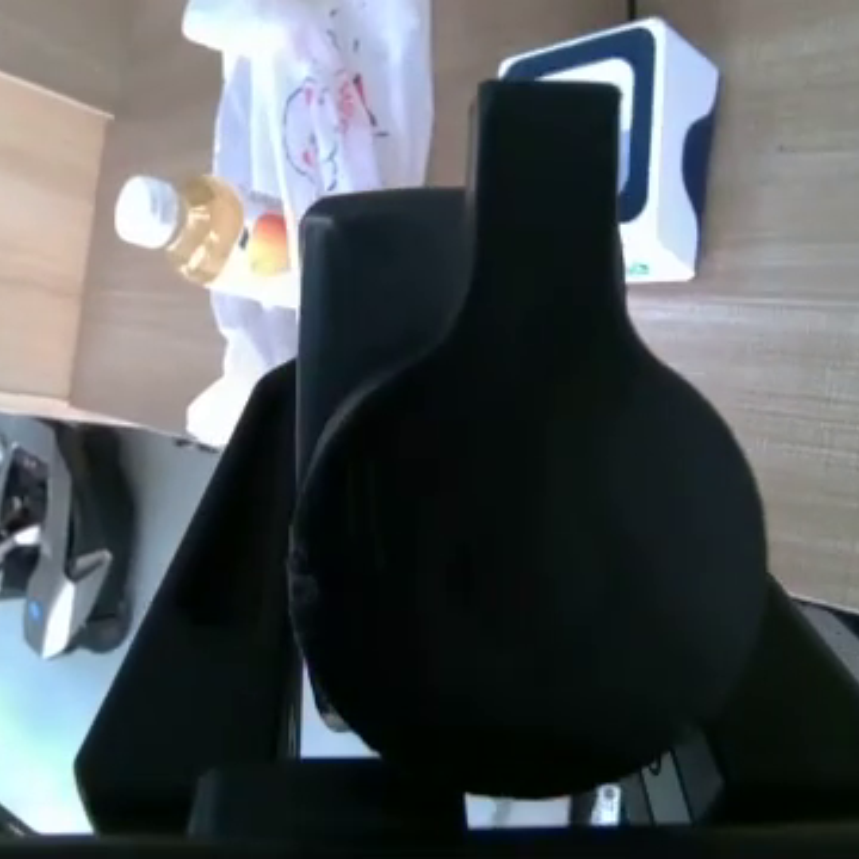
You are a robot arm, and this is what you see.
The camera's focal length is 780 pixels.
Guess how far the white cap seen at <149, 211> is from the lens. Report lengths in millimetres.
The depth is 453 millimetres.
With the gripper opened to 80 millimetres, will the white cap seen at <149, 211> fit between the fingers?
yes
